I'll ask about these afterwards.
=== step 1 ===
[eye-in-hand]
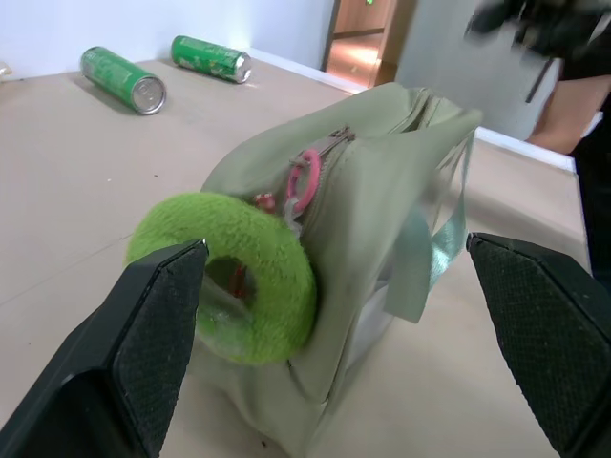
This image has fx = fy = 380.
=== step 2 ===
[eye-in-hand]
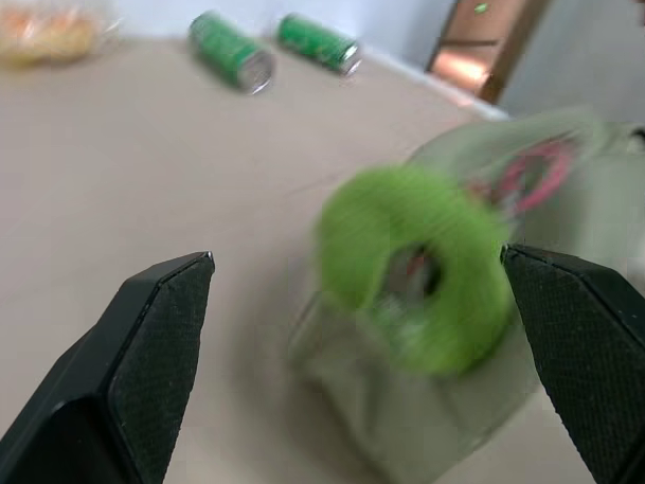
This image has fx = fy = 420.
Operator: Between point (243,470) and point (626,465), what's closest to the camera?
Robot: Point (626,465).
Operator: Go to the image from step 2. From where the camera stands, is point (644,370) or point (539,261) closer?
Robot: Point (644,370).
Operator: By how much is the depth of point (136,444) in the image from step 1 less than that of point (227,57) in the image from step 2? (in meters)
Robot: 0.449 meters.
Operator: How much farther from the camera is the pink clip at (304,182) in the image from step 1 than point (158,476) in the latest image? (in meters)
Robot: 0.073 meters.
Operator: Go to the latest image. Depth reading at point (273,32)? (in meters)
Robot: 0.747 meters.
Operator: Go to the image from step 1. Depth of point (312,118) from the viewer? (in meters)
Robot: 0.184 meters.
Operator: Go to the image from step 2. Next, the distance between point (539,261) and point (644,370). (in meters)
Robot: 0.032 meters.
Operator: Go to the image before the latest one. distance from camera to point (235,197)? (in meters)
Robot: 0.144 meters.
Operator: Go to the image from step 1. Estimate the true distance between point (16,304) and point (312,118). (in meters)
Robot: 0.228 meters.
